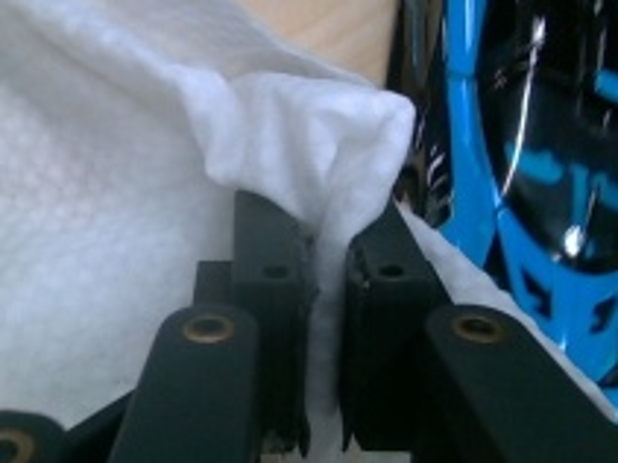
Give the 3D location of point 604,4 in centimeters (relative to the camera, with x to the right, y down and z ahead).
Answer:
(5.6, -4.4, 12.5)

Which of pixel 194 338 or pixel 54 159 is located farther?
pixel 54 159

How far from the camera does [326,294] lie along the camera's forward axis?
8.4 centimetres

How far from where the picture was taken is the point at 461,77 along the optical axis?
122 millimetres

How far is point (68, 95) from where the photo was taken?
0.308 feet

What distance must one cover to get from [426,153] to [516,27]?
31 millimetres

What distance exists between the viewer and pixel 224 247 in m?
0.098

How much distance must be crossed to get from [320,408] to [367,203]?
28mm

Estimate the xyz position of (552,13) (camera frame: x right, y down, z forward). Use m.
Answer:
(0.046, -0.042, 0.124)

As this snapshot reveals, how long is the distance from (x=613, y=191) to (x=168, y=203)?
84mm

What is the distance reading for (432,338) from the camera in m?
0.066

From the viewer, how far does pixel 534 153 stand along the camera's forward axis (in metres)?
0.120

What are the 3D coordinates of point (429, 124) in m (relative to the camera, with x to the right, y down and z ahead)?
(0.022, -0.020, 0.119)

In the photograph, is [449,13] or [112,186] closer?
[112,186]

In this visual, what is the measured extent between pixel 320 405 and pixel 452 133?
56mm

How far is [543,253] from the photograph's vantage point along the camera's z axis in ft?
0.382

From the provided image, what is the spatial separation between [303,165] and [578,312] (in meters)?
0.061

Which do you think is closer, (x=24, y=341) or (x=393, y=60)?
(x=24, y=341)

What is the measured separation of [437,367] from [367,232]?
0.070 feet

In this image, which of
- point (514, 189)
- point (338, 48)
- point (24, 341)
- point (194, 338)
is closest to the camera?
point (194, 338)

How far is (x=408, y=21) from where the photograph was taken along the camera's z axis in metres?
0.140

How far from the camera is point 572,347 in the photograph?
0.378 feet

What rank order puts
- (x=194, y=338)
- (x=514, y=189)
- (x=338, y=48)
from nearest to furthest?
(x=194, y=338)
(x=514, y=189)
(x=338, y=48)
